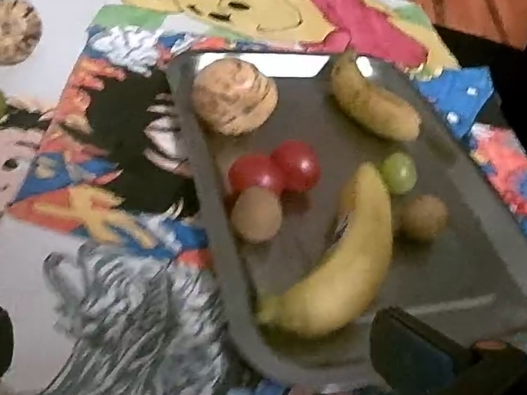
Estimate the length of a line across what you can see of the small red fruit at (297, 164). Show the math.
True size ≈ 3.2 cm
Opposite edges: (286, 141), (310, 189)
Size in pixels = √((310 − 286)² + (189 − 141)²) = 54 px
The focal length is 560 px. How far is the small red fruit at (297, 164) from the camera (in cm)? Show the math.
Distance from the camera = focal length × true size / size in pixels = 560 × 3.2 / 54 = 33.2 cm
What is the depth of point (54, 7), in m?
0.514
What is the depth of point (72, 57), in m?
0.440
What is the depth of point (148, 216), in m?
0.305
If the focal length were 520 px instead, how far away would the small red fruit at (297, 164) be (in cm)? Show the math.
Distance from the camera = focal length × true size / size in pixels = 520 × 3.2 / 54 = 30.8 cm
